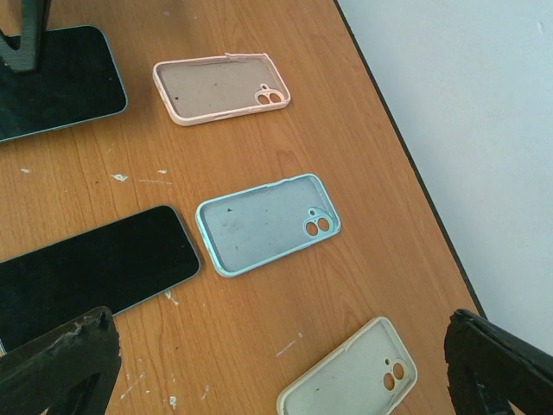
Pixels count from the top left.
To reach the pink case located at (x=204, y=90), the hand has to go left.
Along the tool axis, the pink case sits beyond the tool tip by 0.321 metres.
